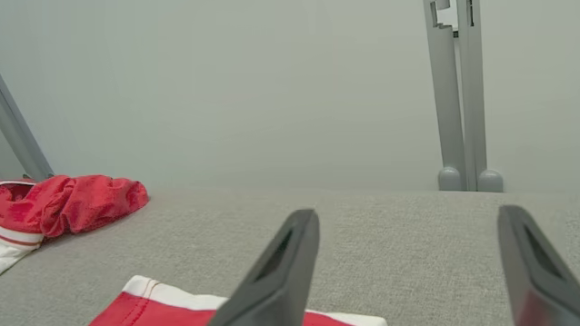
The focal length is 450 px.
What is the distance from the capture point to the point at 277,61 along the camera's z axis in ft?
2.580

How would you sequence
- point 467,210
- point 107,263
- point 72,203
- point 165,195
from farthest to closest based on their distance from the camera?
point 165,195 > point 72,203 > point 107,263 > point 467,210

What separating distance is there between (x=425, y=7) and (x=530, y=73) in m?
0.176

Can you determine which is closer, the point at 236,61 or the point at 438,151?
the point at 438,151

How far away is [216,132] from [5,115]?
0.566 m

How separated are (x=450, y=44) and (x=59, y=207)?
20.54 inches

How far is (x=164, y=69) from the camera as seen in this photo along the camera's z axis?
0.920 m

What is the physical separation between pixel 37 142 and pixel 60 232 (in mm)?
805

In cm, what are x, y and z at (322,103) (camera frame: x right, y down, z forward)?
(5.7, -10.0, 78.3)

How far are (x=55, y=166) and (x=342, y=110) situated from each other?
80.5 centimetres

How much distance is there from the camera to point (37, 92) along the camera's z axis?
1.132 m

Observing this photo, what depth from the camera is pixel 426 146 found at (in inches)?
28.35

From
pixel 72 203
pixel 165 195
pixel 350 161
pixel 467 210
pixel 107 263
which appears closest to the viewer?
pixel 467 210

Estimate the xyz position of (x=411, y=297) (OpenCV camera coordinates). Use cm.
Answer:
(7.9, 8.9, 28.5)

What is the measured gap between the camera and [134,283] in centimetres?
28.7

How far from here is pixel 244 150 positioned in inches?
36.11

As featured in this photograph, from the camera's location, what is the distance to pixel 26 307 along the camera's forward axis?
0.413m

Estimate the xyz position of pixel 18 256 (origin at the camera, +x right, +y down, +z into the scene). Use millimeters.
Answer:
(-266, 95, 508)

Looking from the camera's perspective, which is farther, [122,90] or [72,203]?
[122,90]

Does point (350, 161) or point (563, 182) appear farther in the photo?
point (350, 161)

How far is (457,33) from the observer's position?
0.614 metres

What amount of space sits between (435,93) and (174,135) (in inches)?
21.85

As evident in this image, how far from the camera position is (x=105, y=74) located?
100.0cm
